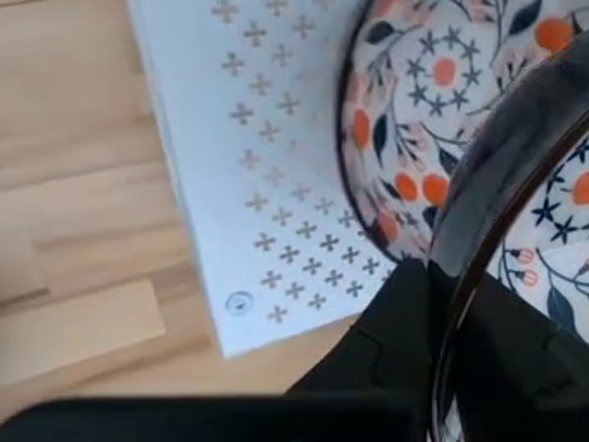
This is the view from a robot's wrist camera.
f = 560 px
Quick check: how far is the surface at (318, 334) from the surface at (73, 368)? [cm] 15.5 cm
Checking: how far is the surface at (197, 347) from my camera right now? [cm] 38.4 cm
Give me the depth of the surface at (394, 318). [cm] 7.7 cm
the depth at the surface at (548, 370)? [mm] 60 mm
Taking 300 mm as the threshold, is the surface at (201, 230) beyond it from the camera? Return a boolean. False
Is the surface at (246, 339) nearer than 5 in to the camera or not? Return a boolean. False
